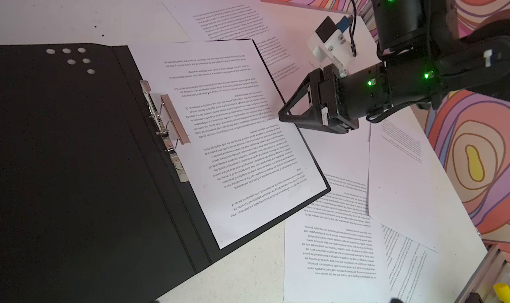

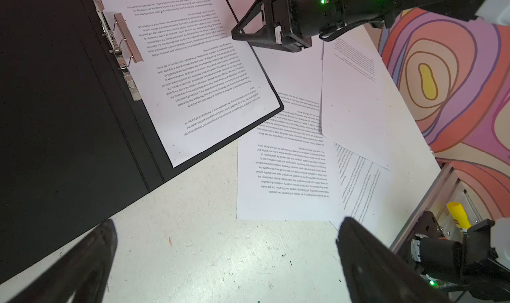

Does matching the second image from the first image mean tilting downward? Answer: Yes.
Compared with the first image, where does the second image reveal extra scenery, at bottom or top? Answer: Bottom.
